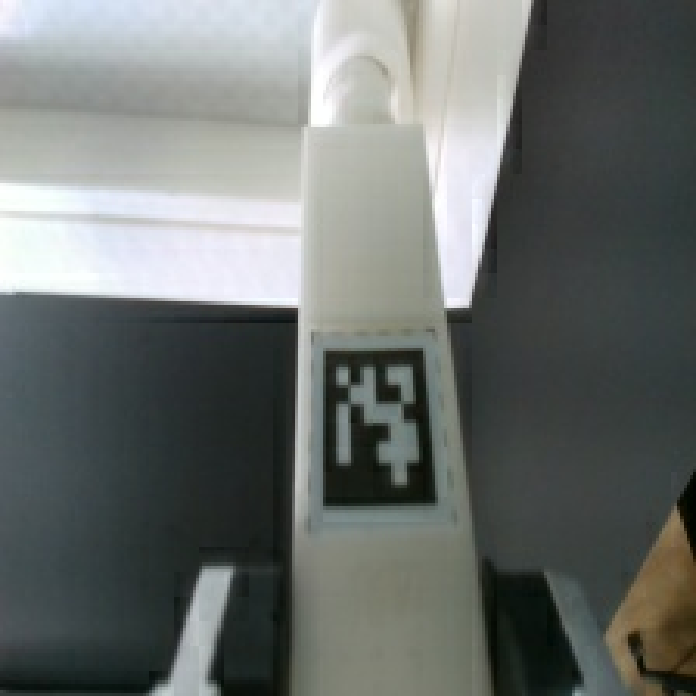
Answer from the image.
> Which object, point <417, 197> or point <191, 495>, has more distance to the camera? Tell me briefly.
Point <191, 495>, I'd say.
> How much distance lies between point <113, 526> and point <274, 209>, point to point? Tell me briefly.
About 7.8 inches apart.
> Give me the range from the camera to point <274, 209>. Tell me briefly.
About 6.5 inches from the camera.
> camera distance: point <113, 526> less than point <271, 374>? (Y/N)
N
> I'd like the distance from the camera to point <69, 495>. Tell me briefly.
I'd say 11.2 inches.
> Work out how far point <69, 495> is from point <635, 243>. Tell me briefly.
Close to 12.0 inches.
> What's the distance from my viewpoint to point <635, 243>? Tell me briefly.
It's 8.6 inches away.
